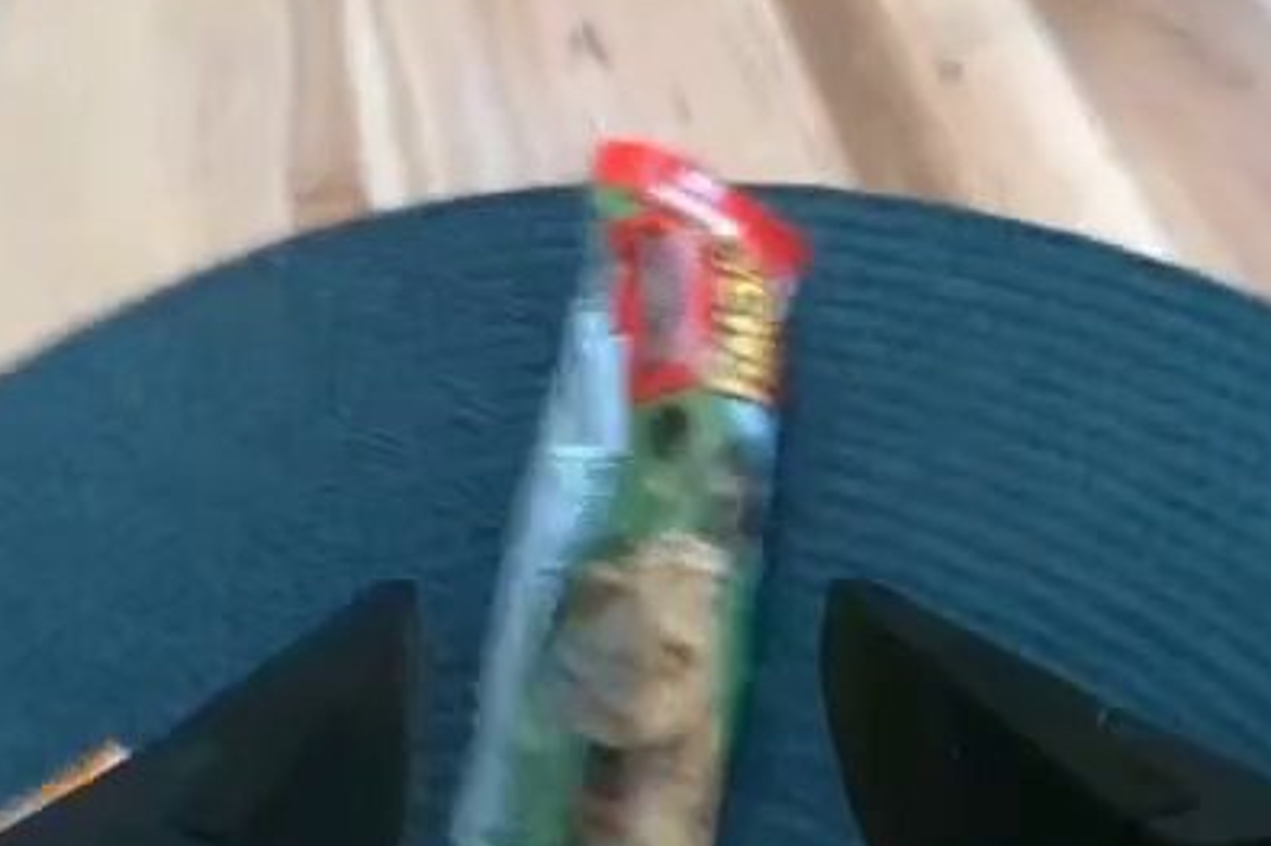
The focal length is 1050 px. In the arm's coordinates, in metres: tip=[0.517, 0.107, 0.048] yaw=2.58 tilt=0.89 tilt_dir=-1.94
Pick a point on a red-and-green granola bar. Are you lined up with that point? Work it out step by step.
Red-and-green granola bar: pixel (625, 583)
Going straight down, the gripper lands at: (642, 679)
Offset right in the picture ≈ -0.001 m
Offset up in the picture ≈ 0.013 m
Picture right, in the arm's axes = (cos(yaw), sin(yaw)) = (cos(2.58), sin(2.58)) = (-0.846, 0.533)
Picture up, in the arm's axes = (-sin(yaw), cos(yaw)) = (-0.533, -0.846)
Move = offset right × picture right + offset up × picture up = -0.001 × (-0.846, 0.533) + 0.013 × (-0.533, -0.846) = (-0.006, -0.012) m
Goal = tip + move = (0.517, 0.107) + (-0.006, -0.012) = (0.511, 0.095) m
Distance to move = √((-0.006)² + (-0.012)²) = 0.013 m
Lined up (within 0.02 m)? 0.013 < 0.02, so yes
